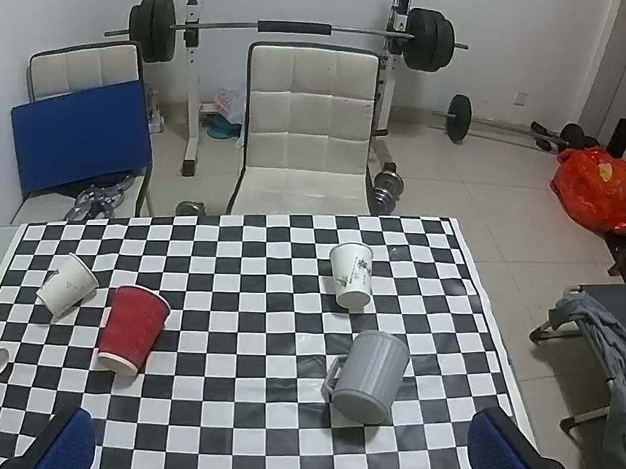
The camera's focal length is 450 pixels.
In reality, the inverted red ribbed paper cup at <133, 330> is 3 in wide.
